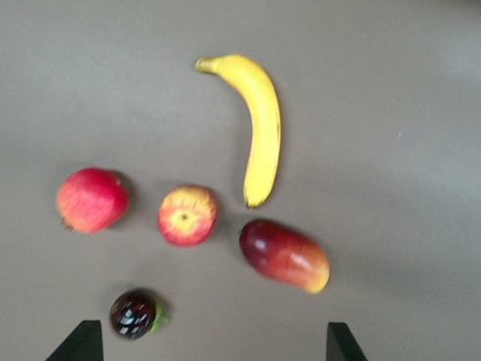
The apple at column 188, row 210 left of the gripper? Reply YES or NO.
YES
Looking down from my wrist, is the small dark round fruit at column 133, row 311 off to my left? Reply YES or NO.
YES
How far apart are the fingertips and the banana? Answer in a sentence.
The straight-line distance between the gripper tips and the banana is 345 mm.
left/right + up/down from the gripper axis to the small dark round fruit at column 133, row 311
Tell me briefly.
You'd move 122 mm left and 107 mm down.
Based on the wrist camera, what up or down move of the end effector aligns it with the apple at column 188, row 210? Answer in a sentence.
From the hand camera's perspective, the apple at column 188, row 210 is offset from the gripper centerline by 23 mm up.
